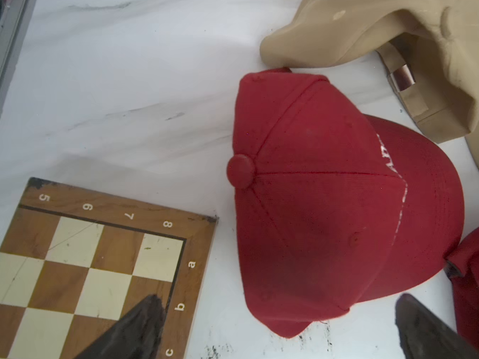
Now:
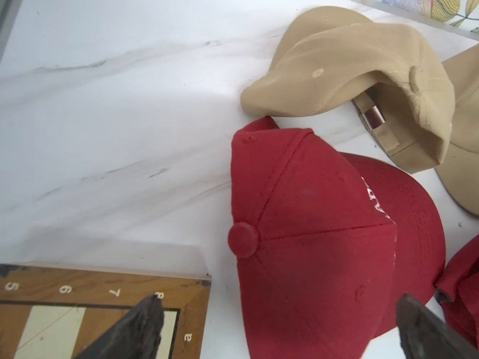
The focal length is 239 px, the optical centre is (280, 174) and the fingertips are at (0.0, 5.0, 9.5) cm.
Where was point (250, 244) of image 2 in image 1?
[247, 176]
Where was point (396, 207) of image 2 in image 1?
[413, 172]
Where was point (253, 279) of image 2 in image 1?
[248, 210]
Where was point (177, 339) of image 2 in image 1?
[181, 265]
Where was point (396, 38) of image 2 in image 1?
out of view
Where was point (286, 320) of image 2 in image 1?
[277, 254]
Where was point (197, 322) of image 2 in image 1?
[201, 253]
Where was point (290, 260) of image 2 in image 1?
[284, 196]
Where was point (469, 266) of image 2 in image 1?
out of view
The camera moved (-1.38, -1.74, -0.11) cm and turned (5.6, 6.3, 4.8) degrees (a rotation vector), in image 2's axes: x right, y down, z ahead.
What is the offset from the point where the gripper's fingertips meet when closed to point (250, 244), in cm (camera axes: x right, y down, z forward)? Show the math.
Same point in image 1: (247, 176)
Lens distortion: small, but non-square pixels can throw off triangulation
Depth by eye ≈ 11.2 cm
Right of the camera ≈ -1.4 cm
Down from the camera ≈ 3.1 cm
Offset = (right, down, depth) − fingertips = (-1.4, 3.1, 11.2) − (0.0, 5.0, 9.5) = (-1.4, -1.9, 1.7) cm
Between the fingers? no
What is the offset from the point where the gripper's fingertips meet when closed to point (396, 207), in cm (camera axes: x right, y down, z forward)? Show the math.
Same point in image 1: (413, 172)
Lens distortion: small, but non-square pixels can throw off triangulation
Depth by eye ≈ 22.4 cm
Right of the camera ≈ 10.9 cm
Down from the camera ≈ 2.9 cm
Offset = (right, down, depth) − fingertips = (10.9, 2.9, 22.4) − (0.0, 5.0, 9.5) = (10.9, -2.1, 12.9) cm
Between the fingers? no
